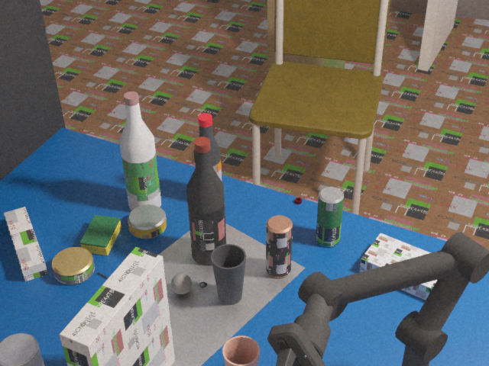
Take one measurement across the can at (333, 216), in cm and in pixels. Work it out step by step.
Physical size ≈ 5.3 cm
Endpoints: (317, 216), (342, 217)
Size in the image = √((342 − 317)² + (217 − 216)²) = 25 px
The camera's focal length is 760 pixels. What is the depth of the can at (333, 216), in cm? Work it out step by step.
Distance from the camera = focal length × physical size / size in the image = 760 × 5.3 / 25 = 161.1 cm
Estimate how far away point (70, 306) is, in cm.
153.1
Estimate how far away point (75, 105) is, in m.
3.582
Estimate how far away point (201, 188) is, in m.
1.486
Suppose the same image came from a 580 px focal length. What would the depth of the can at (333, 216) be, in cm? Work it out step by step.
Distance from the camera = focal length × physical size / size in the image = 580 × 5.3 / 25 = 123.0 cm
